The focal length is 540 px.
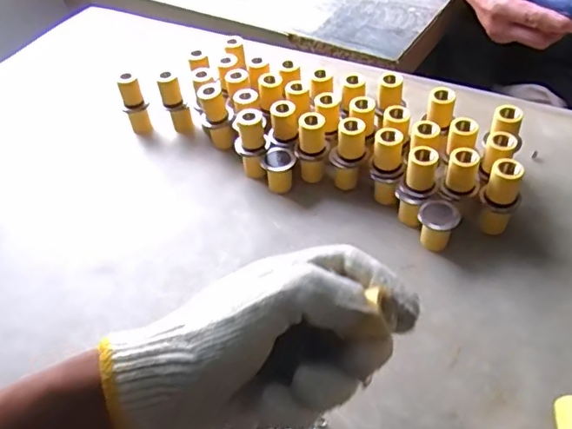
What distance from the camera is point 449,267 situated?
0.422 metres

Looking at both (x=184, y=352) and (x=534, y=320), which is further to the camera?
(x=534, y=320)

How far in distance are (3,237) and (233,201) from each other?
0.201 meters

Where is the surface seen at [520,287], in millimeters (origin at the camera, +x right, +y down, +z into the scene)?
(174, 54, 405)

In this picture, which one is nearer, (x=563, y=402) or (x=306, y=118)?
(x=563, y=402)

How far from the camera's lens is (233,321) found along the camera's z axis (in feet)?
0.802

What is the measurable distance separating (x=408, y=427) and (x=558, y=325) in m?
0.132

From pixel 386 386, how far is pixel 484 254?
0.140m

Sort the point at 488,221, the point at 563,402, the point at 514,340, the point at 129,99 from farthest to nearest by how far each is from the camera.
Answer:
the point at 129,99
the point at 488,221
the point at 514,340
the point at 563,402

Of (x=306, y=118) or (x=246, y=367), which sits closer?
(x=246, y=367)

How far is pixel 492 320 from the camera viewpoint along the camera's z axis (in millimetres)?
387

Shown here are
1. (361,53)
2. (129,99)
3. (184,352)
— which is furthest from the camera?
(361,53)

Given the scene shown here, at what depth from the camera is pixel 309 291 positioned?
0.811 ft

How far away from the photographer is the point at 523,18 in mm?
587

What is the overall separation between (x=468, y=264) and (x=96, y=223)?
1.038ft

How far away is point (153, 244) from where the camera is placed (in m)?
0.459

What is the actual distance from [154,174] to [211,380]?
1.033ft

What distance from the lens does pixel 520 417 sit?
338 millimetres

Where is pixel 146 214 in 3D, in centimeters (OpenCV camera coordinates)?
(-12.4, 0.0, 48.2)

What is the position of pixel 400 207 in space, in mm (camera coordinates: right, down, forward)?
(96, -6, 455)

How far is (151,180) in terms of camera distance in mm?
522

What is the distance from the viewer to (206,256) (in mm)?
448

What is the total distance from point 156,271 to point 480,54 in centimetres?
131.1
